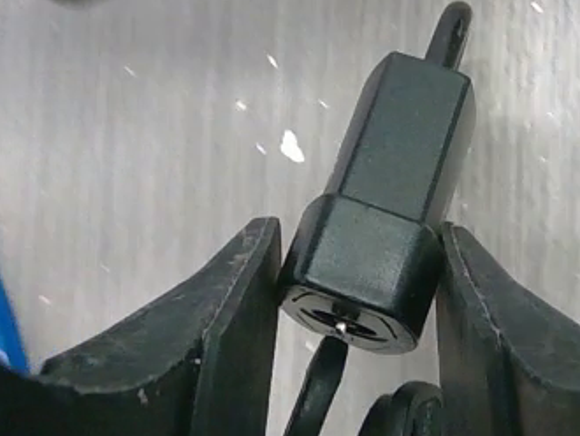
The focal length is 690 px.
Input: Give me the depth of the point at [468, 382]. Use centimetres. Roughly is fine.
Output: Around 9 cm.
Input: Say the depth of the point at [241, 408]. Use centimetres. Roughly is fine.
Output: The point at [241, 408] sits about 10 cm away.
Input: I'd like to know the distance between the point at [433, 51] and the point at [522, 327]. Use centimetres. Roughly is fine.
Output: Looks like 10 cm.
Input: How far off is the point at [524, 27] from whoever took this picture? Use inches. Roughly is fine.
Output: It's roughly 8 in from the lens.
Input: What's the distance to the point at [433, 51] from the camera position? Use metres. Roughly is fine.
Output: The camera is 0.17 m from the point at [433, 51].
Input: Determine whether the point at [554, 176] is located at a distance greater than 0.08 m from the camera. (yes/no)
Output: Yes.
